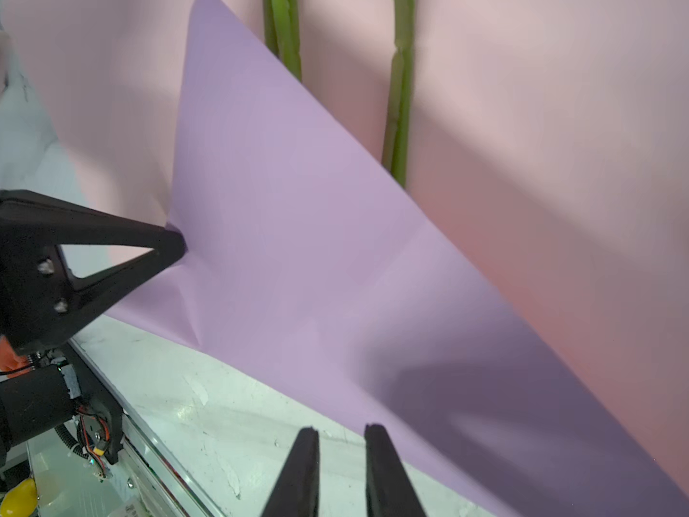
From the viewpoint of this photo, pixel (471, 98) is 9.6 centimetres away.
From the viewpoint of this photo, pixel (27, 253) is 14.0 centimetres away.
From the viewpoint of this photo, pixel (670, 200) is 7.9 centimetres away.
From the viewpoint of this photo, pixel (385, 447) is 8.2 centimetres away.
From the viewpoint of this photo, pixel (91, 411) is 33.3 centimetres away.
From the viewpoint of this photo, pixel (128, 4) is 18.5 centimetres away.
